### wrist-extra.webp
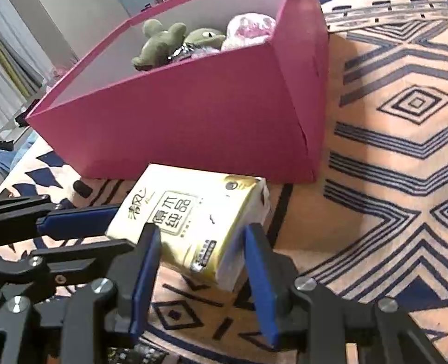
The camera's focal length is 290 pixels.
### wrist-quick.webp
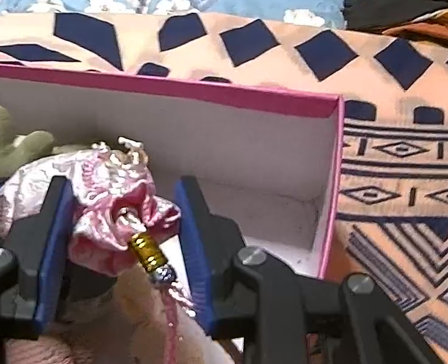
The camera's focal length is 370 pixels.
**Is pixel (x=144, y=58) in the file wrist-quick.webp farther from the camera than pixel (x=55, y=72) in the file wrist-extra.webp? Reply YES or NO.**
NO

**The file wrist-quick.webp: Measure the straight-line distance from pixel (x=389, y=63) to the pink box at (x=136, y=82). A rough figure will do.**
251 mm

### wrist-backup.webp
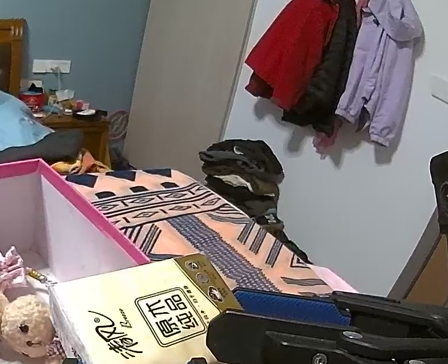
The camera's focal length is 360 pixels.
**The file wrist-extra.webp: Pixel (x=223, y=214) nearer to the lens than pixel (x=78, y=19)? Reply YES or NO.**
YES

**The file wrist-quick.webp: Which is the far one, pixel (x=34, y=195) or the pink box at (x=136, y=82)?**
the pink box at (x=136, y=82)

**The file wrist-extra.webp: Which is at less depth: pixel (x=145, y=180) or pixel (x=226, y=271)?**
pixel (x=226, y=271)

